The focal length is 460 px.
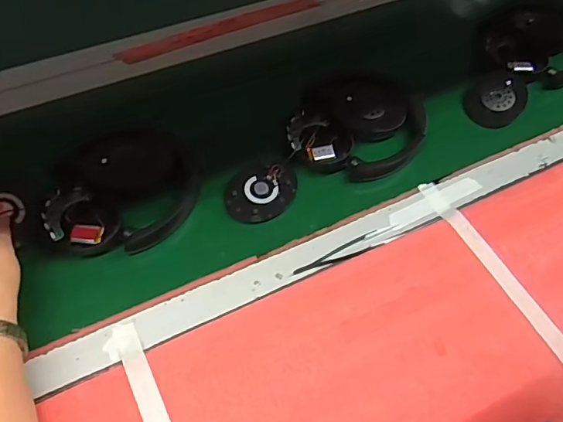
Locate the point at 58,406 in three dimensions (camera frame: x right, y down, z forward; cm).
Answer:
(-18.4, 16.2, 38.2)

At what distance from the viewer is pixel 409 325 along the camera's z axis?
1.412ft

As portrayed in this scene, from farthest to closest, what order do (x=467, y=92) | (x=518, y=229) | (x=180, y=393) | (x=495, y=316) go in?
1. (x=467, y=92)
2. (x=518, y=229)
3. (x=495, y=316)
4. (x=180, y=393)

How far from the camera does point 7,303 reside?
38.0cm

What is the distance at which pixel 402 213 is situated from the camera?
504 millimetres

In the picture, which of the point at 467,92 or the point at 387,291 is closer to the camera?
the point at 387,291

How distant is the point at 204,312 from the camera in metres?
0.441

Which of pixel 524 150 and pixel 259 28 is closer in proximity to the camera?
pixel 524 150

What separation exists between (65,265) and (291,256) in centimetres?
22.4

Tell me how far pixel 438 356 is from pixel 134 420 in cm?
26.8

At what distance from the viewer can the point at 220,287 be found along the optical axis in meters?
0.456

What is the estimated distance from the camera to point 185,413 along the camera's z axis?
385 millimetres

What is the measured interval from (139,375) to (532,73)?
1.937ft

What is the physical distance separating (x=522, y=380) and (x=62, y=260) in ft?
1.451

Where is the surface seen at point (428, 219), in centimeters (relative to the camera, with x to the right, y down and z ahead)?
(16.1, 1.0, 50.4)

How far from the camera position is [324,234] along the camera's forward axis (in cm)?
49.0

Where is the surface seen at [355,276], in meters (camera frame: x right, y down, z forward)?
(0.073, 0.064, 0.454)

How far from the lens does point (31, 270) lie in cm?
44.3

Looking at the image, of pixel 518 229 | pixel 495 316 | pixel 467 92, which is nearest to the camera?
pixel 495 316

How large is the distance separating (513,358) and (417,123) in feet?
0.894

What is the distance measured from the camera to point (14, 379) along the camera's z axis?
35.3cm

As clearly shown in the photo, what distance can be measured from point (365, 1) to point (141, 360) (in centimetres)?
59.9
